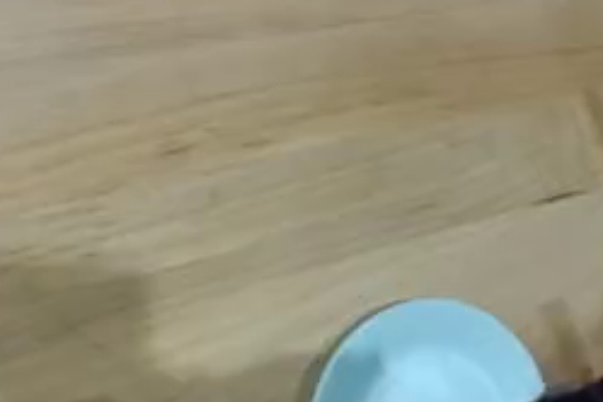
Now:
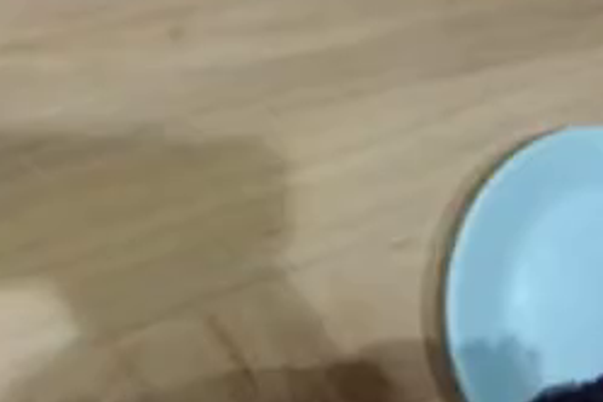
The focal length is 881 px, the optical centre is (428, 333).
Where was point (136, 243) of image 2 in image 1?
out of view
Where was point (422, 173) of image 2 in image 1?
[286, 345]
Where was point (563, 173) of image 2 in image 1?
[399, 337]
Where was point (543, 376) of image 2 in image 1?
out of view
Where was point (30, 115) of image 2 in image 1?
out of view
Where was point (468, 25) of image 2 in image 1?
[319, 230]
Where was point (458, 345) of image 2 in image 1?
out of view
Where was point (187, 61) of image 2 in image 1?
[98, 277]
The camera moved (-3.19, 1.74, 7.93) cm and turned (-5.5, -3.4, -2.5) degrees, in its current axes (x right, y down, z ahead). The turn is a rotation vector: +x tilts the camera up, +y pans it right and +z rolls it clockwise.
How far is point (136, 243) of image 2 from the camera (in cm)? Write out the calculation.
Same point in image 1: out of view, so can't triangulate
Depth ≈ 22.6 cm
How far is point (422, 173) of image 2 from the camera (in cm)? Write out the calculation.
Same point in image 1: (286, 345)
Lens distortion: small
Without the rotation = (286, 345) rotated by (5.5, 3.4, 2.5) degrees = (340, 255)
Shift in x = 340 − 422 = -82 px
Pixels from centre = 340 − 428 = -88 px
Depth = (focal length × move right − pixels from centre × move ahead) / shift = (881 × (-3.19) − (-88) × 7.93) / (-82) = (-2810.39 − (-697.84)) / (-82) = -2112.55 / (-82) = 25.8 cm
